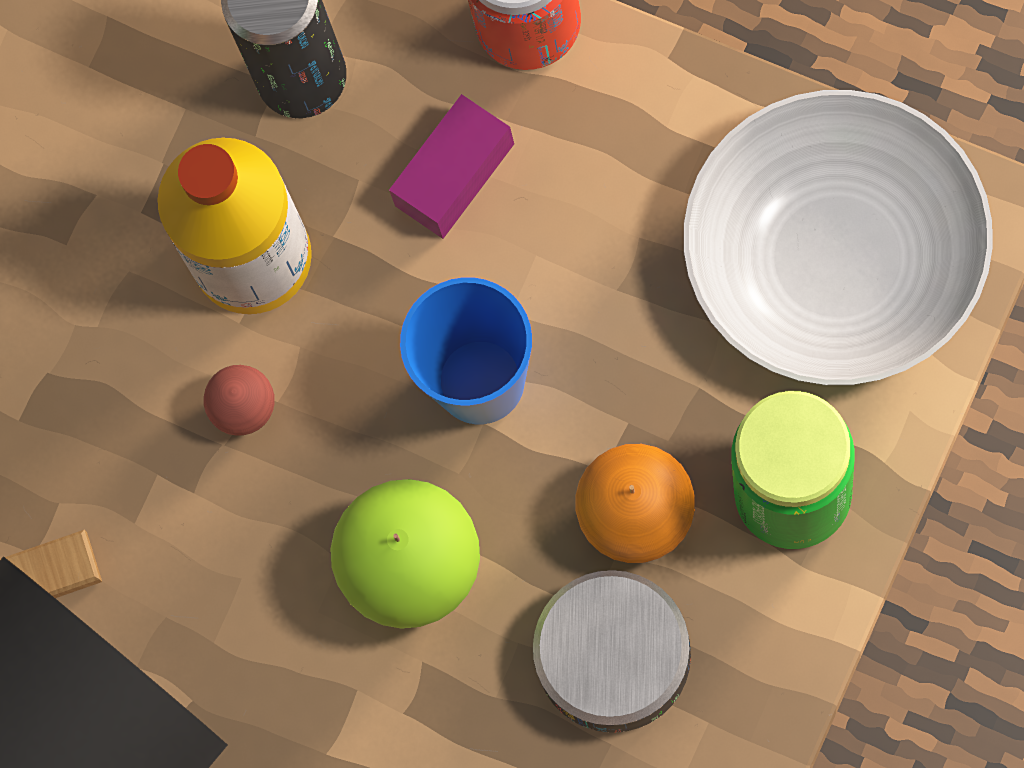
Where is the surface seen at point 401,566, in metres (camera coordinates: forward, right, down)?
(1.880, -0.059, 0.098)

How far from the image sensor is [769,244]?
6.495ft

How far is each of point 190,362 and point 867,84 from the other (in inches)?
43.37

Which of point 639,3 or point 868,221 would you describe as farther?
point 639,3

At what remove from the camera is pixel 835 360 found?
1946 millimetres

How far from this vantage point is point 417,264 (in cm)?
199.8

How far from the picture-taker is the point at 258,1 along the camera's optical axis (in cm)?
190.2

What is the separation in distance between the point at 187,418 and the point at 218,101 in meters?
0.189

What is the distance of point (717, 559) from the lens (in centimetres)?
194.2

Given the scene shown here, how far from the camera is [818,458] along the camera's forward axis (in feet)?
6.012

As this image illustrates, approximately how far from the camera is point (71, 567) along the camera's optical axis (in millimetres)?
1958

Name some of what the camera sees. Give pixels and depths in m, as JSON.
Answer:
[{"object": "bottle", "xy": [235, 225], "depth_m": 1.878}, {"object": "jar", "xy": [793, 470], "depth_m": 1.832}]

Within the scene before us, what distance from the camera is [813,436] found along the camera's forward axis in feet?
6.022

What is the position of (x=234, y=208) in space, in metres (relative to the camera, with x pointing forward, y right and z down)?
(1.872, -0.148, -0.094)

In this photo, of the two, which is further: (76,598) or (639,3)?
(639,3)

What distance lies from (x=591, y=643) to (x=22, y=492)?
13.37 inches

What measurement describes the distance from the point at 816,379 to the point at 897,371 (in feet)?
0.145

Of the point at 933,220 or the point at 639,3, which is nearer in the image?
the point at 933,220
